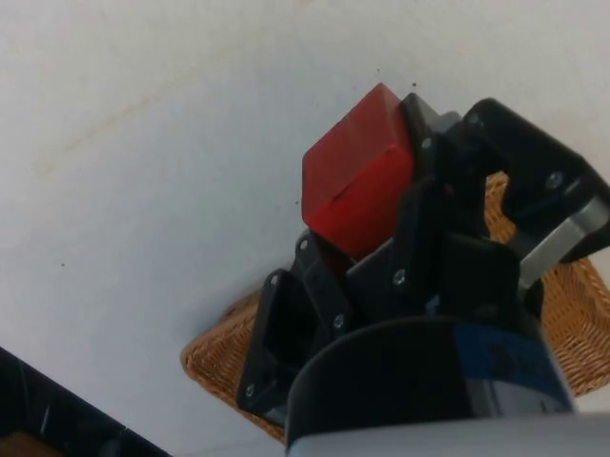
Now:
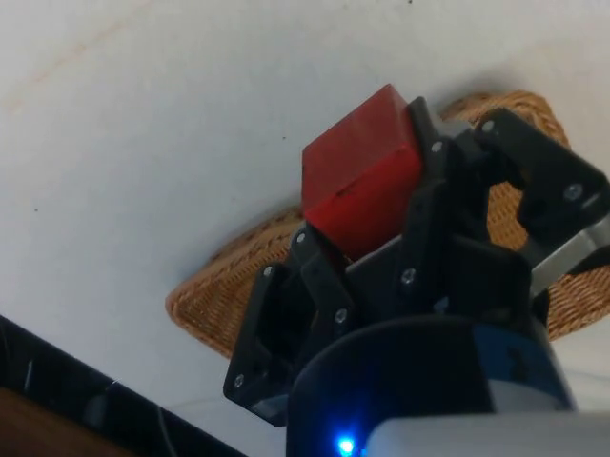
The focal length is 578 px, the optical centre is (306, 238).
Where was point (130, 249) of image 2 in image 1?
[148, 303]
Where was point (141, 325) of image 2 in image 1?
[156, 375]
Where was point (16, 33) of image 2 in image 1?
[53, 107]
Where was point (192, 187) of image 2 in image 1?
[209, 246]
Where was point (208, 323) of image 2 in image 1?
[220, 376]
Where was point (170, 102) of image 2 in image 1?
[191, 169]
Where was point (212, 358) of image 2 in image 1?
[223, 411]
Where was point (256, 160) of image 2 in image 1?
[270, 222]
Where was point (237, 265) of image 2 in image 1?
[250, 321]
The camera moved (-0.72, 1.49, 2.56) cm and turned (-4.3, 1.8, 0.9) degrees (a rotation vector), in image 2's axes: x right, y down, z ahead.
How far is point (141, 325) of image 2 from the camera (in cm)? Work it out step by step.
Match in image 1: (156, 375)
Lens distortion: small
With the camera's turn undone = (156, 375) rotated by (4.3, -1.8, -0.9) degrees = (141, 333)
Shift in y = 333 − 325 = 8 px, too small to triangulate
Estimated depth ≈ 68.1 cm
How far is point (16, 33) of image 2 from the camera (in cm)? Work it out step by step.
Match in image 1: (53, 107)
Lens distortion: small
With the camera's turn undone = (53, 107) rotated by (4.3, -1.8, -0.9) degrees = (23, 63)
Shift in y = 63 − 33 = 30 px
Pixels from centre = 63 − 238 = -175 px
Depth = (focal length × move down − pixels from centre × move ahead) / shift = (578 × 1.49 − (-175) × 2.56) / 30 = (861.22 − (-448)) / 30 = 1309.22 / 30 = 43.6 cm
